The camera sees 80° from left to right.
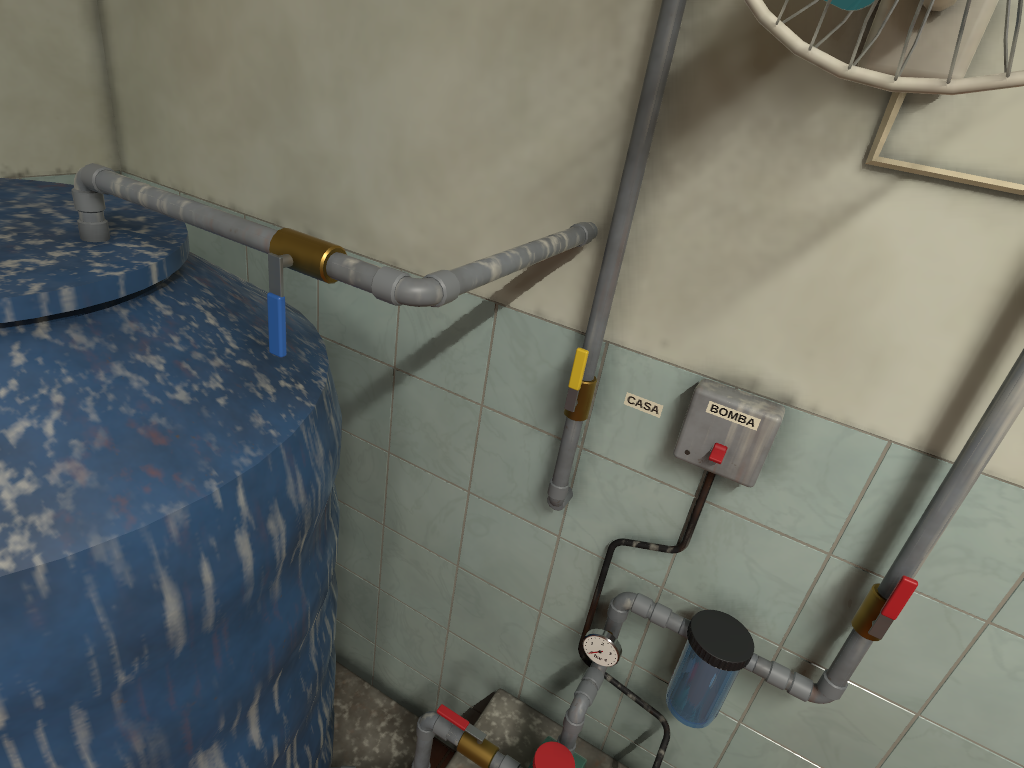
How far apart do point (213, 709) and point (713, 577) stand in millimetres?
746

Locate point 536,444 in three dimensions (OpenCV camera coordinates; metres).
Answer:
(0.043, 0.107, 1.075)

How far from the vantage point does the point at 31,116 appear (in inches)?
47.31

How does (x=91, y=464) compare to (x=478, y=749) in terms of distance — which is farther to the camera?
(x=478, y=749)

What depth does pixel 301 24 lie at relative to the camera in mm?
1011

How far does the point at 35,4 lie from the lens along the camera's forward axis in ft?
3.760

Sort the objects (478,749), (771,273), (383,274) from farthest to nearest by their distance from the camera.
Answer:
(478,749)
(771,273)
(383,274)

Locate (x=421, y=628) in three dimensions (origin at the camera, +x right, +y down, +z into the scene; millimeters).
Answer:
(-213, 576, 1433)

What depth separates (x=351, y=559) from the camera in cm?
147.3

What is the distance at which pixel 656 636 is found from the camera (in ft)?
3.593

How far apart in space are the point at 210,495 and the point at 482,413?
0.533 m

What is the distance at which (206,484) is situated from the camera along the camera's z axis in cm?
65.9

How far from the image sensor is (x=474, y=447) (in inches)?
45.31

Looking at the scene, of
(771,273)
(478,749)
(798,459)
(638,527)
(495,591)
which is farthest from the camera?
(495,591)

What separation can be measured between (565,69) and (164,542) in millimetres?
759

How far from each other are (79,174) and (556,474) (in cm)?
76.4

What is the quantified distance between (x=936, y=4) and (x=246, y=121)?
107.6cm

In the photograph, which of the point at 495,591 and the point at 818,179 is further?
the point at 495,591

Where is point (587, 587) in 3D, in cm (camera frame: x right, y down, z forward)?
(14.1, 38.0, 113.5)

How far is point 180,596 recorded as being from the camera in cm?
64.9

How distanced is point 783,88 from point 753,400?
38.9 centimetres

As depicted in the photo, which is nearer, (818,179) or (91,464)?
(91,464)

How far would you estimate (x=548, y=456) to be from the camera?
1.071m
